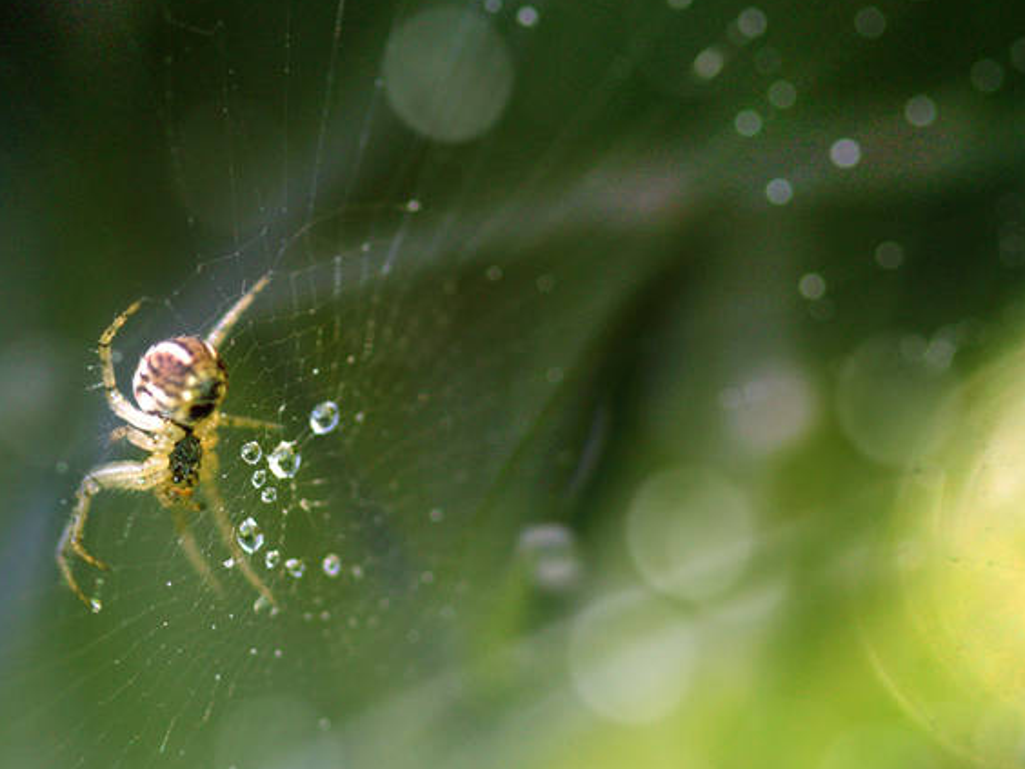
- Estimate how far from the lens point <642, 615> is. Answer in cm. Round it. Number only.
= 5
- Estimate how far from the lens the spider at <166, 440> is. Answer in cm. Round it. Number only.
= 4
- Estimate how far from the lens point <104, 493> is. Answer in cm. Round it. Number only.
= 4
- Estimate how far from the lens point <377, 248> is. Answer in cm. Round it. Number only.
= 4
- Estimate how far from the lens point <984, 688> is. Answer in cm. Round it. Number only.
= 4
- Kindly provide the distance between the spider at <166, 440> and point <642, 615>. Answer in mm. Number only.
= 22
